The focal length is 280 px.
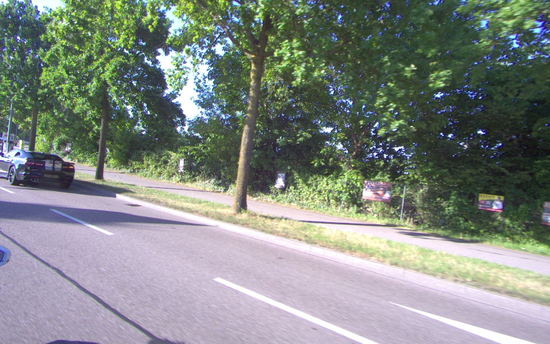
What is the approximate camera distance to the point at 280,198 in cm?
1471

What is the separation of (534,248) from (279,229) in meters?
8.54

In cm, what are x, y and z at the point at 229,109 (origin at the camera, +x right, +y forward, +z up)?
(-251, 1514, 364)

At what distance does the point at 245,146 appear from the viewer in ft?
31.5

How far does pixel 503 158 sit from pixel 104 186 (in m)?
18.2

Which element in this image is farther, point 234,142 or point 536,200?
point 234,142

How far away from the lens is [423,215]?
41.6 feet

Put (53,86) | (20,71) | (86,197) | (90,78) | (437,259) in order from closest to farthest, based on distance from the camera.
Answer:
(437,259) < (86,197) < (90,78) < (53,86) < (20,71)

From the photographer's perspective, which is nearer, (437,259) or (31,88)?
(437,259)

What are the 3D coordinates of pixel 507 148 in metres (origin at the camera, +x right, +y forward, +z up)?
(11.04, 13.50, 1.45)

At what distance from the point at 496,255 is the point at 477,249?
61 centimetres

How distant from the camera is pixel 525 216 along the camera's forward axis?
1070 cm

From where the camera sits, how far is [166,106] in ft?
46.4

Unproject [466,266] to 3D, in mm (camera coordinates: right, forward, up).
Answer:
(4423, 6587, -1935)

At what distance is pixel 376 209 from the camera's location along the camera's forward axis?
12.5 metres

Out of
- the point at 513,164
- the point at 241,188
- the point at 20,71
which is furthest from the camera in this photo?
the point at 20,71

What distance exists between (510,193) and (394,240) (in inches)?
234

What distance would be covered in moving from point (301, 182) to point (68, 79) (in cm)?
1200

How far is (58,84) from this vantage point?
45.4ft

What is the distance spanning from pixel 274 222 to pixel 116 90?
9417mm

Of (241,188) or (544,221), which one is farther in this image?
(544,221)

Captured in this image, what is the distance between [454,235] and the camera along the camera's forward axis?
10401mm

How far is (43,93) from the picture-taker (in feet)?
59.4
